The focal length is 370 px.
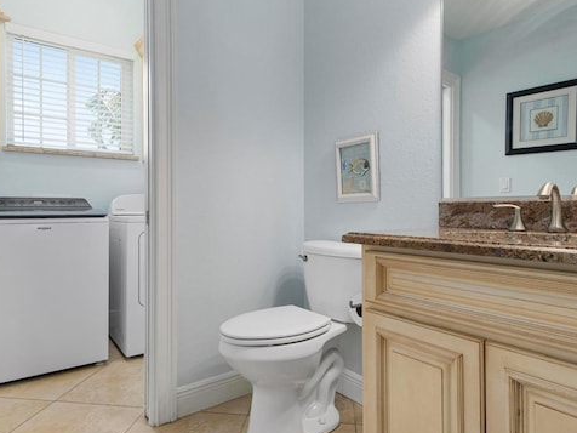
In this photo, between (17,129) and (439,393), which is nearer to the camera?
(439,393)

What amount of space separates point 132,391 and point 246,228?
1036 millimetres

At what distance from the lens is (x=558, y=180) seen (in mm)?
1226

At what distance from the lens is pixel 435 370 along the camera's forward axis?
928 millimetres

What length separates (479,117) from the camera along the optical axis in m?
1.42

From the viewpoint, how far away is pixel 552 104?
4.05 feet

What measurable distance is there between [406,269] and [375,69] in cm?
113

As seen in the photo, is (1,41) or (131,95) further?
(131,95)

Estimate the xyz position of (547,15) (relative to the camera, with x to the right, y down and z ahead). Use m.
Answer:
(0.86, -0.67, 1.25)

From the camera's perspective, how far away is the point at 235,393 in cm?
192

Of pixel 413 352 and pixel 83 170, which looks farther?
pixel 83 170

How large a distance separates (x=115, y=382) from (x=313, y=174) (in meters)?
1.59

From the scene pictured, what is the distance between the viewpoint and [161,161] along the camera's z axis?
1.63m

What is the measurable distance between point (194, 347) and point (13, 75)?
7.50ft

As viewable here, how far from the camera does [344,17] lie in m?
1.89

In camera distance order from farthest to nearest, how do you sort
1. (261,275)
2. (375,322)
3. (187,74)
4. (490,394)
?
(261,275), (187,74), (375,322), (490,394)

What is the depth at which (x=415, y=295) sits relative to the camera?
97 cm

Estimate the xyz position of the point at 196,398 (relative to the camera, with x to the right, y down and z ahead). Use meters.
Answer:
(-0.44, 0.86, 1.79)

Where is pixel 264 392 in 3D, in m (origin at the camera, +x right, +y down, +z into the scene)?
(-0.10, 0.70, 1.51)

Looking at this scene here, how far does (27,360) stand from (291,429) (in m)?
1.52

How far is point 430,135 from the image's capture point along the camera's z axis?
1547 millimetres

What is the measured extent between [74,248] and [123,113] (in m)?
1.30

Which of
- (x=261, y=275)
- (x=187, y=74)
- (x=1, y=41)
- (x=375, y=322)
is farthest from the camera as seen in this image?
(x=1, y=41)
